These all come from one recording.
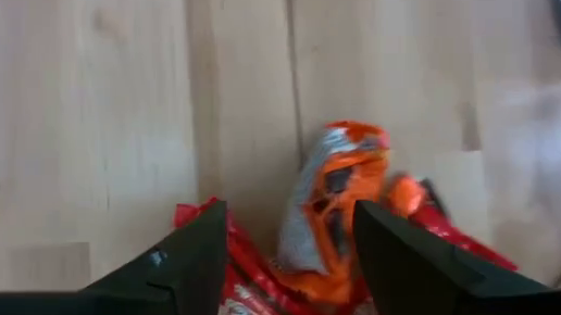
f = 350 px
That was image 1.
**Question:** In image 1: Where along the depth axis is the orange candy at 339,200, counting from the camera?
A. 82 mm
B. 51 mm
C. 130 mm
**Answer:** C. 130 mm

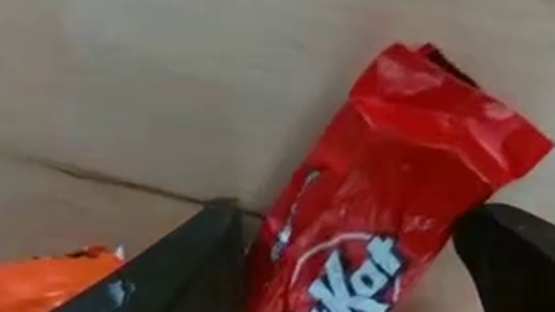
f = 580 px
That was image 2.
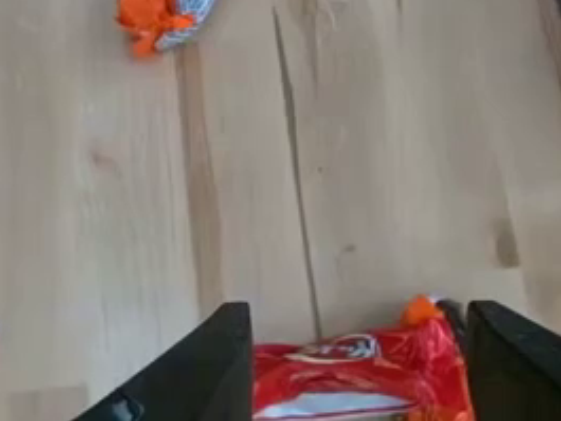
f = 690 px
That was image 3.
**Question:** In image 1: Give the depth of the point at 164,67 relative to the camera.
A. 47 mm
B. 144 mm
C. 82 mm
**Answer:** B. 144 mm

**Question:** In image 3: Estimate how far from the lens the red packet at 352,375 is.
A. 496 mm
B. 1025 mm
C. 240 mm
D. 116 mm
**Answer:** C. 240 mm

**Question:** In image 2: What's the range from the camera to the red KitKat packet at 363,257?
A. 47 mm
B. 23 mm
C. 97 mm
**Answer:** C. 97 mm

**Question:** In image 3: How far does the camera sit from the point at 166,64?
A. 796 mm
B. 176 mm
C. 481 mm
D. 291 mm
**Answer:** D. 291 mm

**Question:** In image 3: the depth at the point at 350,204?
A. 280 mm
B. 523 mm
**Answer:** A. 280 mm

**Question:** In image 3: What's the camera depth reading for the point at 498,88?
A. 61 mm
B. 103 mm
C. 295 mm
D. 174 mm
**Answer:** C. 295 mm

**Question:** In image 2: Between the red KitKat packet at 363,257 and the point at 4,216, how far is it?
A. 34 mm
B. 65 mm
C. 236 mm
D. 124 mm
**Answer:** B. 65 mm

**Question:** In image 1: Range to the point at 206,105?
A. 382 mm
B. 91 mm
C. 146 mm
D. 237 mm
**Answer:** C. 146 mm

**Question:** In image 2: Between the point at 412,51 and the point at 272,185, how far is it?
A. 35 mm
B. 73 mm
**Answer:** A. 35 mm

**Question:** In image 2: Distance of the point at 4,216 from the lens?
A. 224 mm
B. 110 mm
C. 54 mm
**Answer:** B. 110 mm

